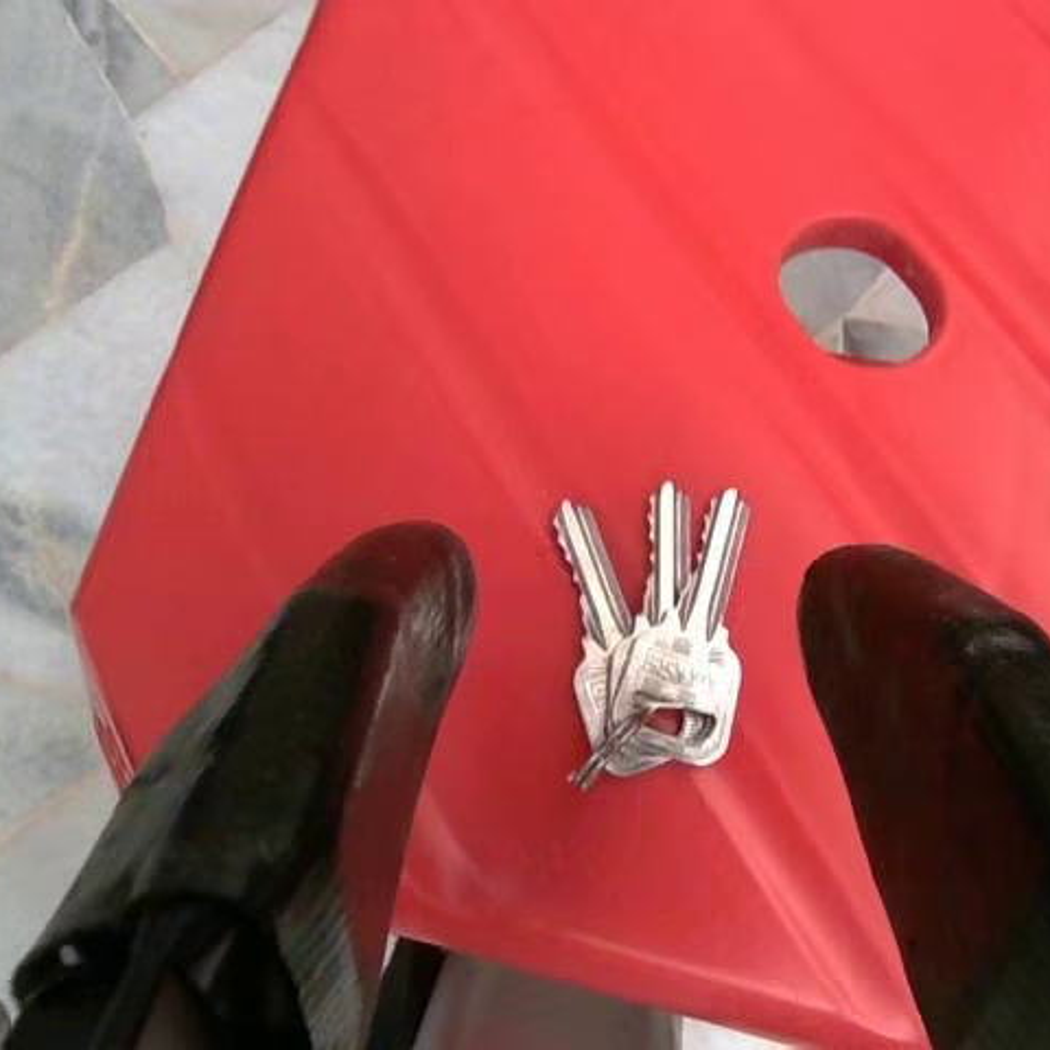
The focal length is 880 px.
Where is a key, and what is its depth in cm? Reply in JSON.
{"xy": [681, 661], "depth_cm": 14.4}
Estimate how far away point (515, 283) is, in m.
0.175
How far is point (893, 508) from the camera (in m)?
0.154
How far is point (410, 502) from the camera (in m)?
0.163
